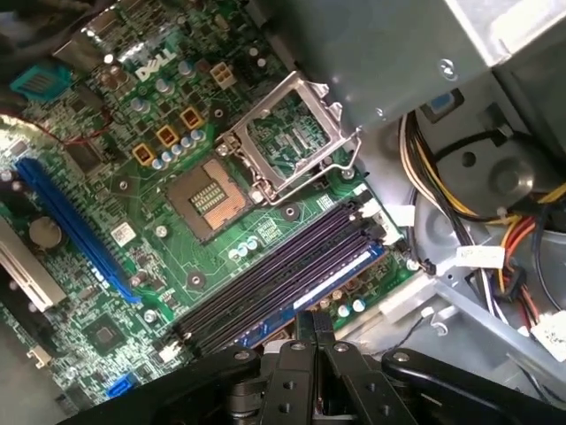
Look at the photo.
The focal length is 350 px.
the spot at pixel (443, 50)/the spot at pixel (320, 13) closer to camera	the spot at pixel (443, 50)
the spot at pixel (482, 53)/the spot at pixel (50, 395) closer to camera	the spot at pixel (482, 53)
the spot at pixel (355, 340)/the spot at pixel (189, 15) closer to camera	the spot at pixel (189, 15)
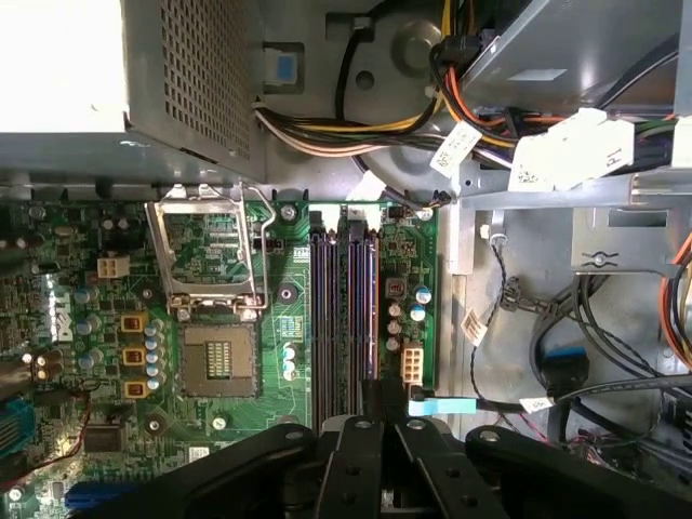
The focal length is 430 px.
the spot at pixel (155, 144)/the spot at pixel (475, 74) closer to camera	the spot at pixel (155, 144)
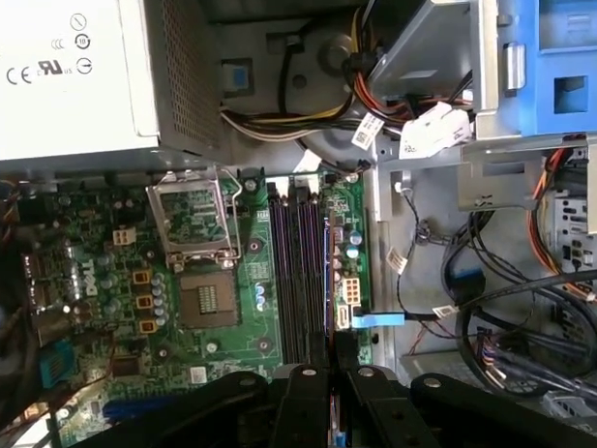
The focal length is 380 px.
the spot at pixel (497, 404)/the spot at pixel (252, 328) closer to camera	the spot at pixel (497, 404)
